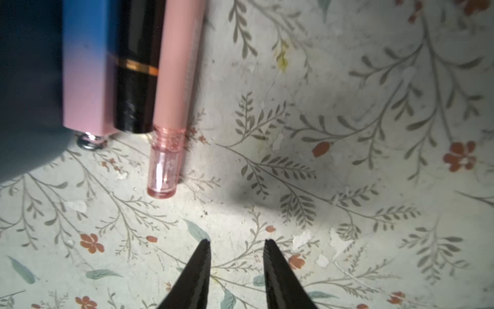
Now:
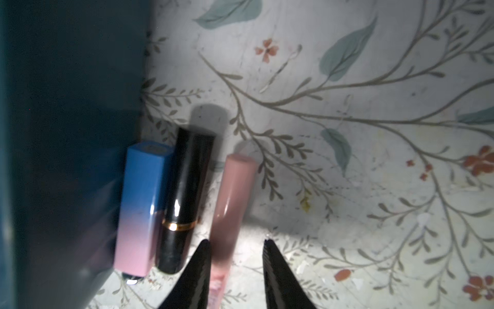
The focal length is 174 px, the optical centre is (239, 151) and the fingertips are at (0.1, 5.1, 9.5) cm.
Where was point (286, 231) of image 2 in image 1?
[261, 97]
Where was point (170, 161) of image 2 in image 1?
out of view
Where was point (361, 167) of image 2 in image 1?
[344, 9]
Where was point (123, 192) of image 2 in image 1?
[63, 19]
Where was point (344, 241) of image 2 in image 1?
[324, 107]
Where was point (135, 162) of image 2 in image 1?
out of view
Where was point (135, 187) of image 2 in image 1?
[78, 11]
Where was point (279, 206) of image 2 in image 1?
[253, 65]
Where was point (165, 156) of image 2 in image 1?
out of view
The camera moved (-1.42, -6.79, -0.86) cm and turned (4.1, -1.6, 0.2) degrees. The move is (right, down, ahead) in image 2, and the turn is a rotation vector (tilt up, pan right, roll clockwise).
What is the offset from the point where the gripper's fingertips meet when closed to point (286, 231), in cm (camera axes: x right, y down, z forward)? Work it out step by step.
In image 1: (261, 97)
Lens distortion: small
Corrected for the turn = (261, 97) rotated by (-4.1, 1.6, -0.2) degrees = (265, 110)
Parallax in y = 110 - 231 = -121 px
Pixels from centre = 110 - 151 = -41 px
Depth = (focal length * move down - pixels from centre * move ahead) / parallax = (174 * (-6.79) - (-41) * (-0.86)) / (-121) = (-1181.46 - 35.26) / (-121) = -1216.72 / (-121) = 10.1 cm
Right of the camera: about 2.7 cm
Down from the camera: about 4.4 cm
From the fingertips = (right, down, depth) - fingertips = (2.7, 4.4, 10.1) - (0.1, 5.1, 9.5) = (2.6, -0.7, 0.6) cm
Between the fingers? maybe
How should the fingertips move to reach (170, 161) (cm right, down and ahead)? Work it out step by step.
In image 1: out of view, so can't triangulate
Depth by eye: about 9.0 cm
Right of the camera = (x - centre x) * depth / focal length = (170 - 239) * 9.0 / 174 = -3.6 cm
Down from the camera = (y - centre y) * depth / focal length = (161 - 151) * 9.0 / 174 = 0.5 cm
From the fingertips = (right, down, depth) - fingertips = (-3.6, 0.5, 9.0) - (0.1, 5.1, 9.5) = (-3.7, -4.6, -0.5) cm
Between the fingers? no
